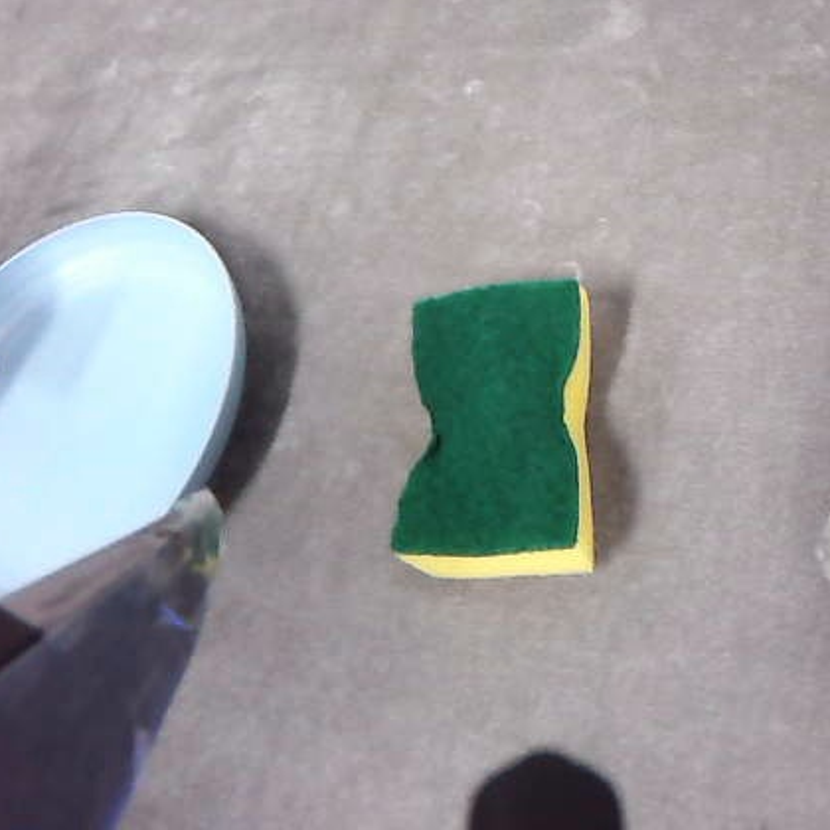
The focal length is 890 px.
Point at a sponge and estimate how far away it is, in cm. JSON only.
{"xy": [497, 498], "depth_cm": 29.1}
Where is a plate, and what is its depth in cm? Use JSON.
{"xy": [109, 325], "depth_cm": 43.2}
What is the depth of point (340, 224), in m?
0.417
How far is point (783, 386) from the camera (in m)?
0.310
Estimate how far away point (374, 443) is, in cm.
36.0
